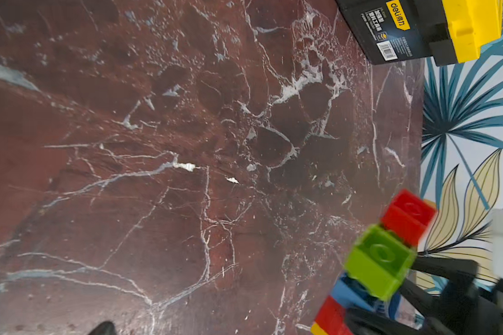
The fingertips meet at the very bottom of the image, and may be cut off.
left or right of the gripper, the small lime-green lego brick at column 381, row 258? Relative to my fingers, the small lime-green lego brick at column 381, row 258 is on my right.
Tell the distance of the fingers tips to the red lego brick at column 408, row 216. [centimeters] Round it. The distance separating the red lego brick at column 408, row 216 from the fingertips is 18 cm.
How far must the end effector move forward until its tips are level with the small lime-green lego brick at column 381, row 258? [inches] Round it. In the gripper's forward direction, the gap from the tips to the small lime-green lego brick at column 381, row 258 measures 4 in.
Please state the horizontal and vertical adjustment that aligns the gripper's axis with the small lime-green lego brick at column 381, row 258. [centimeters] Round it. The in-plane displacement from the gripper axis to the small lime-green lego brick at column 381, row 258 amounts to 8 cm to the right and 6 cm down.
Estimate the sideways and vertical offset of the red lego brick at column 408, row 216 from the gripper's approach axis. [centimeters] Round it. Aligning the claw with the red lego brick at column 408, row 216 in the gripper's own frame takes 11 cm to the right and 6 cm down.
